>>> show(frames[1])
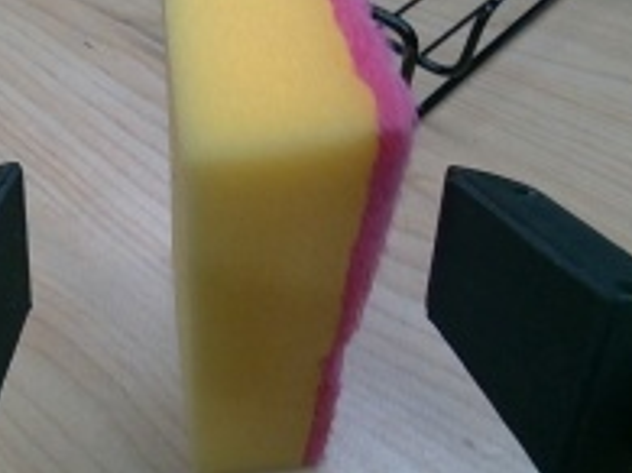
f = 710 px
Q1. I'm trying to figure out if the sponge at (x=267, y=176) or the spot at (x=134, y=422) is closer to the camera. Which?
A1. The closer one is the sponge at (x=267, y=176).

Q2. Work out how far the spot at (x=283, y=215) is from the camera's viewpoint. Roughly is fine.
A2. 96 mm from the camera.

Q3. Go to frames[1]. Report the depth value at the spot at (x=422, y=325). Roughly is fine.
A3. It's about 202 mm away.

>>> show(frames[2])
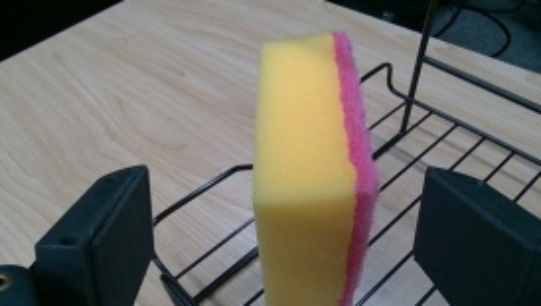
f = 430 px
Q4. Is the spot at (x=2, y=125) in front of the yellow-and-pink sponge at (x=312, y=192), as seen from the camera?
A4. no

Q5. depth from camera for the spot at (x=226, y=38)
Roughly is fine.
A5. Approximately 427 mm.

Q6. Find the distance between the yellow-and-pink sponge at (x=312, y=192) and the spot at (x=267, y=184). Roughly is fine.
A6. Looks like 11 mm.

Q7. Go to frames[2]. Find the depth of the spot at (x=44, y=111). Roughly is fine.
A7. The spot at (x=44, y=111) sits about 367 mm away.

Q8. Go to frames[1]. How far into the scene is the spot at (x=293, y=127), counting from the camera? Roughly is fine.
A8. 88 mm, roughly.

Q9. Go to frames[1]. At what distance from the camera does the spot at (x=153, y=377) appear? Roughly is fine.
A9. About 182 mm.

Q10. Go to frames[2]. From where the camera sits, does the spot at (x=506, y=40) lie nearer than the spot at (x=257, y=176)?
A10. no

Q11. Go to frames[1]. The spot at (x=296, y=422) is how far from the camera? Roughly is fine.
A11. Approximately 150 mm.

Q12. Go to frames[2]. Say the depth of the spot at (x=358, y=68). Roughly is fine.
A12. Its depth is about 375 mm.

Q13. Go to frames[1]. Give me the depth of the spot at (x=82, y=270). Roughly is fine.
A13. That's 199 mm.

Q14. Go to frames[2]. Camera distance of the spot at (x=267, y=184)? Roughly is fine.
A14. I'd say 101 mm.

